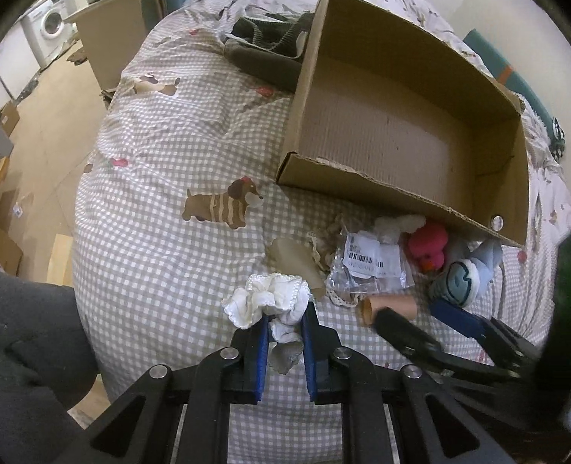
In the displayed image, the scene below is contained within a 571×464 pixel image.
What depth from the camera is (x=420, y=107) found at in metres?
0.240

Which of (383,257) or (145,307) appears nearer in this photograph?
(145,307)

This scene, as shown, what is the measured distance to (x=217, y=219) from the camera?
18.6cm

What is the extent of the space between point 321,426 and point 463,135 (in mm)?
403

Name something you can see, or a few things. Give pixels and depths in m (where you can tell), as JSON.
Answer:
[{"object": "open cardboard box", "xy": [488, 83]}, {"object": "white ruffled cloth", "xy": [264, 301], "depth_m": 0.098}, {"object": "washing machine", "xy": [47, 22]}, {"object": "checked bedspread", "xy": [165, 231], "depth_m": 0.176}, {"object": "floor", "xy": [47, 114]}]

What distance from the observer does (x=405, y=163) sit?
0.237m

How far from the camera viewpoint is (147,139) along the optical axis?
204mm

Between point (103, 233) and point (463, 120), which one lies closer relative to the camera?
point (103, 233)

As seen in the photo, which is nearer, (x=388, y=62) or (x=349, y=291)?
(x=349, y=291)

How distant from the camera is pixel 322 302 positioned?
17.1 centimetres

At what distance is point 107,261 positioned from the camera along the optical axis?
15.0cm

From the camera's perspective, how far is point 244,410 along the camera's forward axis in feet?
0.448

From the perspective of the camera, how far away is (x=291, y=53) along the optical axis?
0.766ft

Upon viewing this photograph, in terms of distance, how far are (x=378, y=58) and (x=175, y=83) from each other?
0.817 feet

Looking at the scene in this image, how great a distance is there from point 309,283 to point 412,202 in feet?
0.311

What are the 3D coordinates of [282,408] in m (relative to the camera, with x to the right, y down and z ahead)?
(-0.002, 0.130, 0.137)

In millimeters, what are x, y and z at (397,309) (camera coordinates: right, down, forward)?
(94, 64, 172)

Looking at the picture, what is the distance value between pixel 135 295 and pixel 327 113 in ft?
0.814
